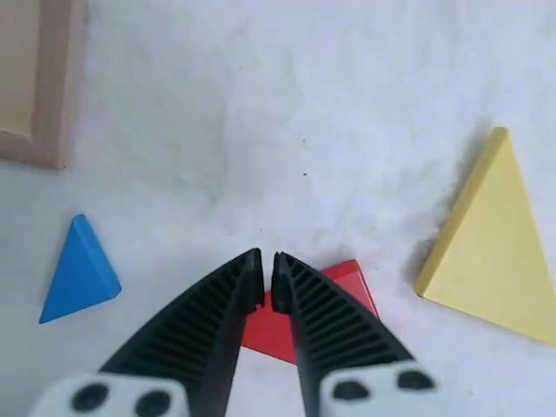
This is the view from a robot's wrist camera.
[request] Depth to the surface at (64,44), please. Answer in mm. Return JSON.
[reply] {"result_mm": 136}
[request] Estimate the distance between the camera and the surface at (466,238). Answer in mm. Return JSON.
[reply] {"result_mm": 146}
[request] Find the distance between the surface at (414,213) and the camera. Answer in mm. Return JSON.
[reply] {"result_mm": 153}
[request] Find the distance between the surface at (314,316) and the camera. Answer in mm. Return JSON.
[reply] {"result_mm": 99}
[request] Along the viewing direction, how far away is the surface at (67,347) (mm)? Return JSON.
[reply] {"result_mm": 170}
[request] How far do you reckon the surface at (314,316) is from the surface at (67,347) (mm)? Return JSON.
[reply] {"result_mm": 127}
